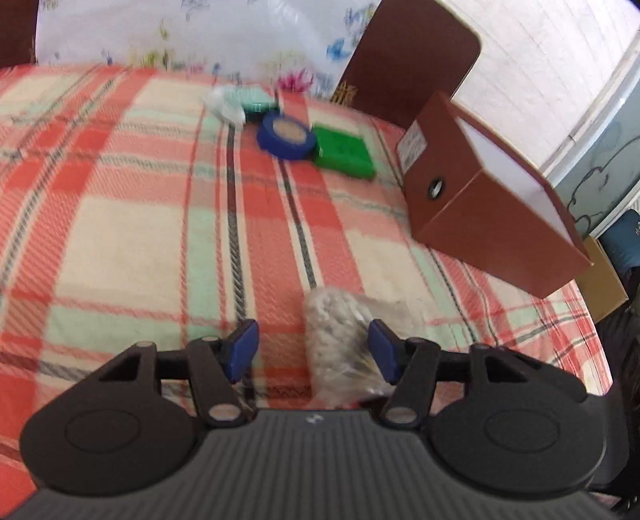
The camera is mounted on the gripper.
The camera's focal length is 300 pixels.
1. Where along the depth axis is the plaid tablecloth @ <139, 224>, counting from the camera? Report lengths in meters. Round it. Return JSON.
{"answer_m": 0.16}
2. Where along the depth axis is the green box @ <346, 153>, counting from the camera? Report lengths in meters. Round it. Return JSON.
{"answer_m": 0.28}
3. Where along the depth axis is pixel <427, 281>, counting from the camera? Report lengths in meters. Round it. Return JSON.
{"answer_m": 0.25}
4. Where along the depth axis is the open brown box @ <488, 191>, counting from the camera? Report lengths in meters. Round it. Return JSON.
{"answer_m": 0.22}
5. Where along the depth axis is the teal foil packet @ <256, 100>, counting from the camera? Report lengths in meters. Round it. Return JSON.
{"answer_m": 0.26}
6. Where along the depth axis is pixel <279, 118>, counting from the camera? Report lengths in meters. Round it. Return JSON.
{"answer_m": 0.27}
